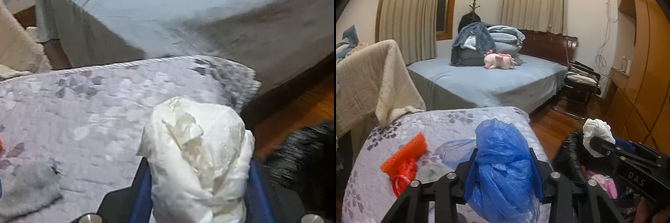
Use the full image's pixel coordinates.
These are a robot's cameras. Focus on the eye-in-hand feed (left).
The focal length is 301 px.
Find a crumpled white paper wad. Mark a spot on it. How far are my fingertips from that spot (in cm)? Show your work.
Where the fingertips would meet: at (204, 176), depth ~ 12.9 cm
Crumpled white paper wad: at (197, 164), depth ~ 10.3 cm
Ahead = object depth - fingertip depth = 10.3 - 12.9 = -2.6 cm
Right of the fingertips ~ -0.3 cm
Down from the fingertips ~ -1.2 cm
Distance = sqrt(ahead**2 + right**2 + down**2) = sqrt((-2.6)**2 + (-0.3)**2 + (-1.2)**2) = 2.9 cm
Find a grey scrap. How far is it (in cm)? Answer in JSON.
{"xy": [26, 190], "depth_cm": 27.4}
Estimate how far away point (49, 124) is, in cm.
38.3
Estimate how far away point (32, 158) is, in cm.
33.2
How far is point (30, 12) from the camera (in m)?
2.240
